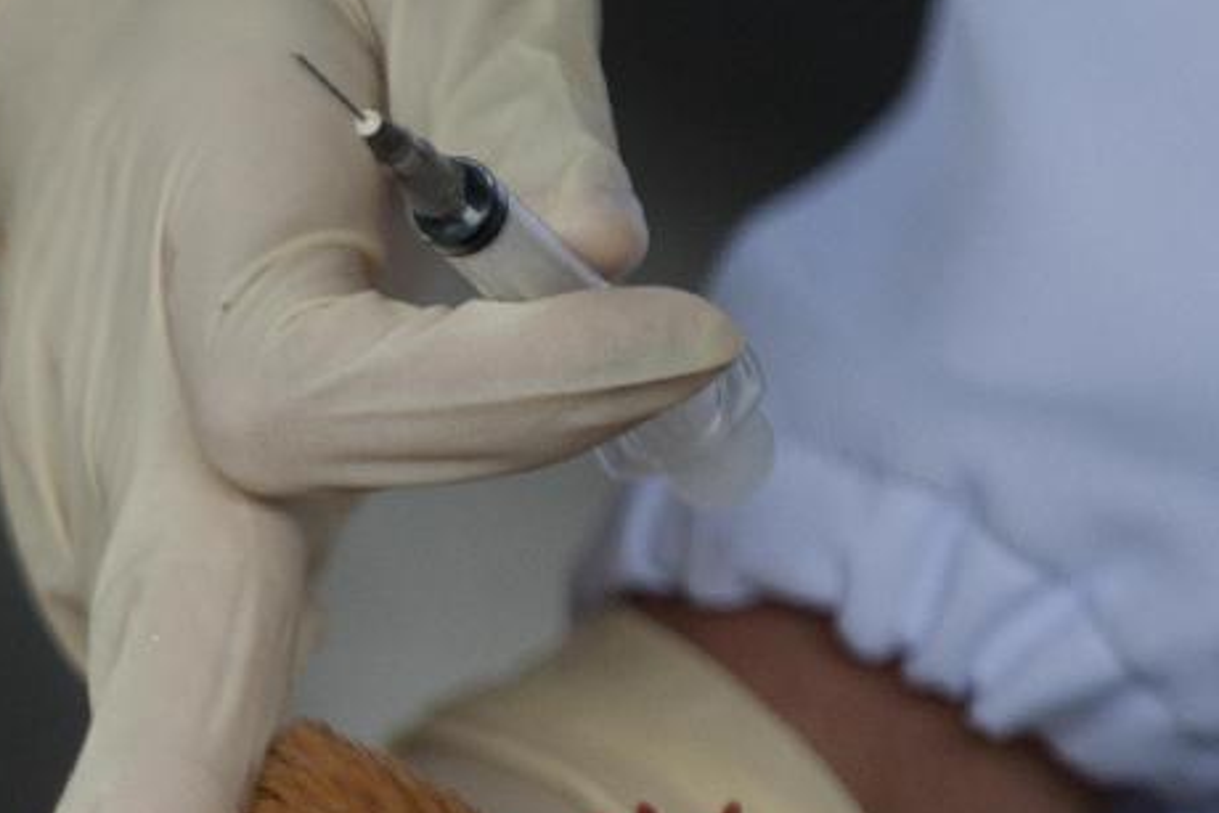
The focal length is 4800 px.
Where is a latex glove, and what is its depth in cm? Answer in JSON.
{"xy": [245, 244], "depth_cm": 65.2}
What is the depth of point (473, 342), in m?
0.599
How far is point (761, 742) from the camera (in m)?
0.780
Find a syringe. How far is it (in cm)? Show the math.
Pixel: (547, 266)
Endpoints: (298, 54), (753, 488)
Size in the image = sqrt((753 - 298)^2 + (488 - 54)^2) = 629 px
Real size ≈ 8.1 cm
Depth = focal length * real size / size in the image = 4800 * 8.1 / 629 = 61.8 cm
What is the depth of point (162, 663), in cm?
63.5
